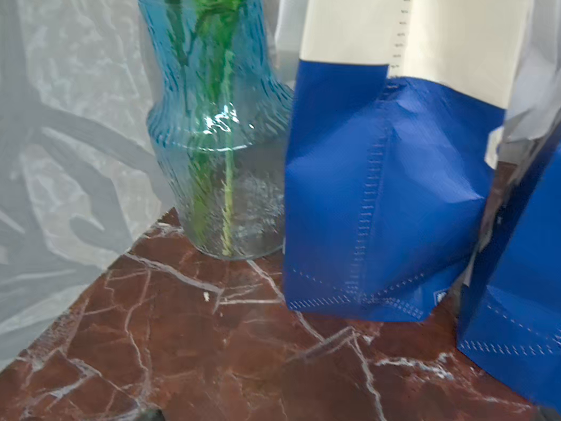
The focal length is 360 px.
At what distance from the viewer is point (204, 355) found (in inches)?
10.74

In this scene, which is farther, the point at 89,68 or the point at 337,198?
the point at 89,68

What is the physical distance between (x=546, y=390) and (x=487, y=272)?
0.084 m

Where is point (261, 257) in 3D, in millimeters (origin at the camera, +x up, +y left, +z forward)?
(-41, 14, 335)

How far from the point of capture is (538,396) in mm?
204

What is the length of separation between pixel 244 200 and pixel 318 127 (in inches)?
5.44

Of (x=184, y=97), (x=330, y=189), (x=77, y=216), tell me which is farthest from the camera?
(x=77, y=216)

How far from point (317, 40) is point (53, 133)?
0.907ft

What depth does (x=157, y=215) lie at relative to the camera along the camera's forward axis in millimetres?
442

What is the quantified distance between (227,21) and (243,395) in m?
0.232

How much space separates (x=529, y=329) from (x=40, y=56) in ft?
1.296

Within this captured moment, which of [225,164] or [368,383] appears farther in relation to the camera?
[225,164]

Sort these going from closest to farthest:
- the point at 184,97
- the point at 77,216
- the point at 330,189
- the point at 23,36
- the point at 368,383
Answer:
1. the point at 330,189
2. the point at 368,383
3. the point at 184,97
4. the point at 23,36
5. the point at 77,216

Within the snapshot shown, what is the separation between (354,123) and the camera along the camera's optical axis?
18.0 cm

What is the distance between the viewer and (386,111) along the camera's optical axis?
177 millimetres

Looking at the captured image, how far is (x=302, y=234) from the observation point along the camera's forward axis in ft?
0.718

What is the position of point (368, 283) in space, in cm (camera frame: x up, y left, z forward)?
(-4.5, -5.8, 22.7)

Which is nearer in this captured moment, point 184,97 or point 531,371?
point 531,371

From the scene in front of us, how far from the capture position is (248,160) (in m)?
0.284

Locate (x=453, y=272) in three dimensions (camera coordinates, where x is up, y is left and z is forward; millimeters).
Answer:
(-41, -122, 233)

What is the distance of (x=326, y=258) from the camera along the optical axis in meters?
0.225

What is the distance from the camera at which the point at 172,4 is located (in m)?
0.239

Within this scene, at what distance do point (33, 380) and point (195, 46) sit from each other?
0.785 ft
